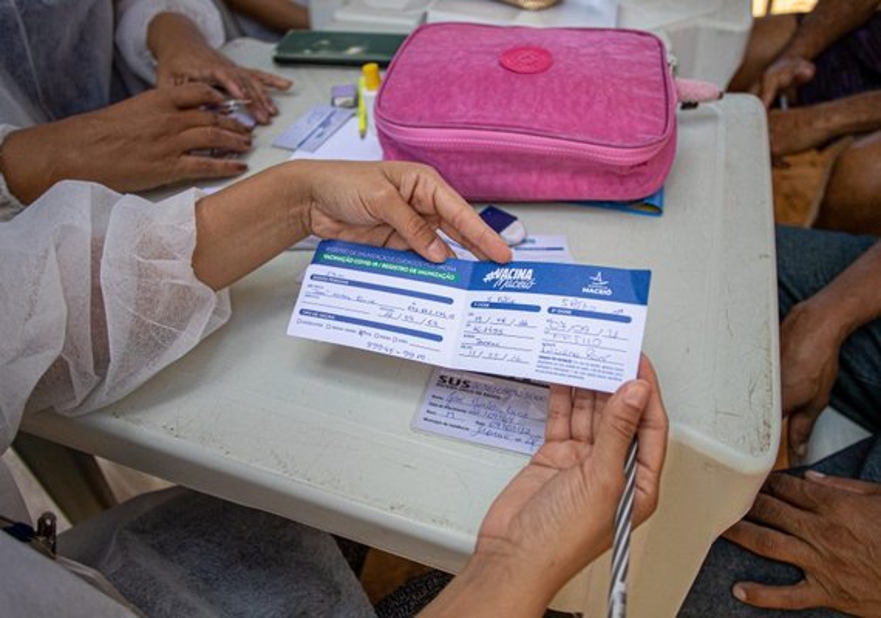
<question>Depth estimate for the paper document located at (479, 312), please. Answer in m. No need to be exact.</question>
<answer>That's 0.49 m.</answer>
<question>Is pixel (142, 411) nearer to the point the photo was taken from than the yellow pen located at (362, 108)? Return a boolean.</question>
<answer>True</answer>
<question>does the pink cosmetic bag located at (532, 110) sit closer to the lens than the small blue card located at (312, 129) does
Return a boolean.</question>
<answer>True</answer>
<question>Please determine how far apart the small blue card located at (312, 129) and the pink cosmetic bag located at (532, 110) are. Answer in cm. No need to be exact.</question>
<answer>I'd say 21 cm.</answer>
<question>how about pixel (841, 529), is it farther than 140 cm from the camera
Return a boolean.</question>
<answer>False</answer>
